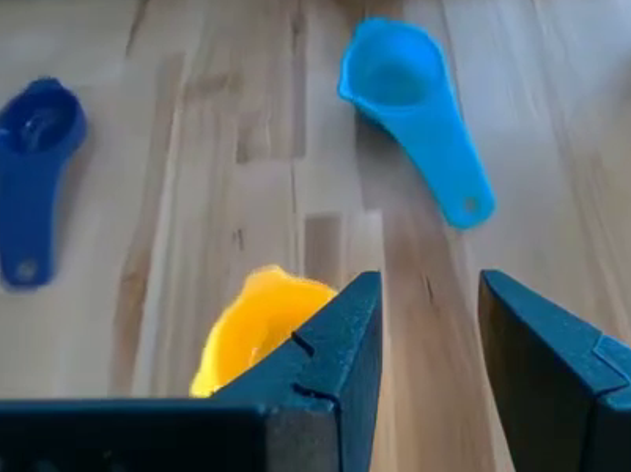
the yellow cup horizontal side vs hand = left
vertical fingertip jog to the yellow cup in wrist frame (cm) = down 7.4
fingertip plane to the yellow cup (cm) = 11.5
